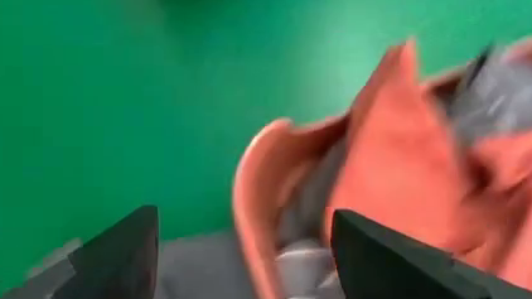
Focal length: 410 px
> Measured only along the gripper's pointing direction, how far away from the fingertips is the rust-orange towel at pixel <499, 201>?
10.2 centimetres
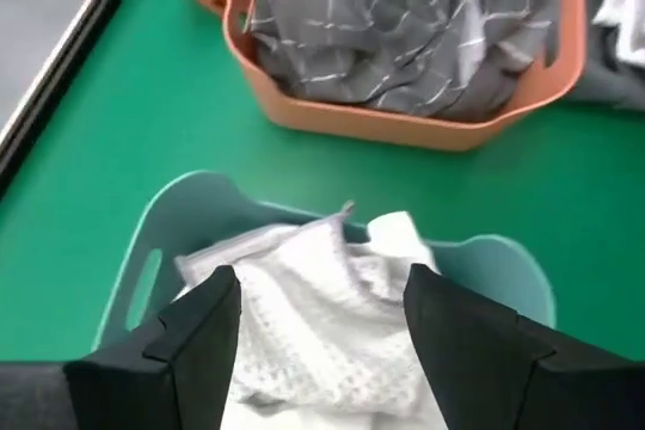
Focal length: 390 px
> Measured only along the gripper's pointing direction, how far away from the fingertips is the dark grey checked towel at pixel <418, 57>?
26.1 centimetres
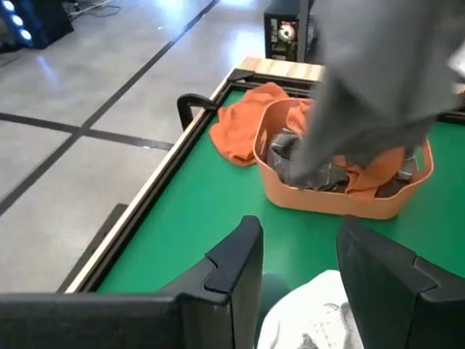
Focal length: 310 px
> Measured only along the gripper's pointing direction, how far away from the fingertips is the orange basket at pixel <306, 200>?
38.7 centimetres
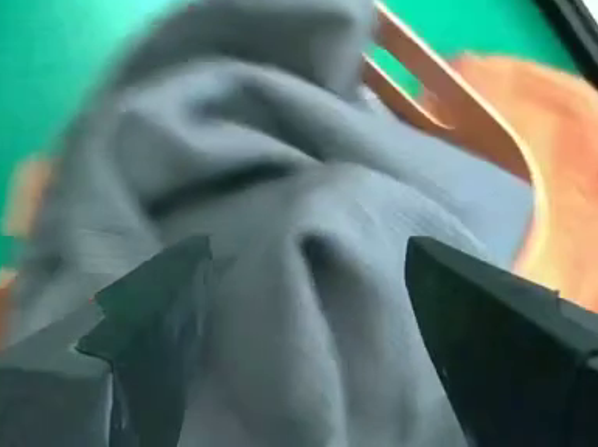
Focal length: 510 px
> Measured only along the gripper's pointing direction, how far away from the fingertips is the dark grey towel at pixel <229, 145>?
7.6 centimetres
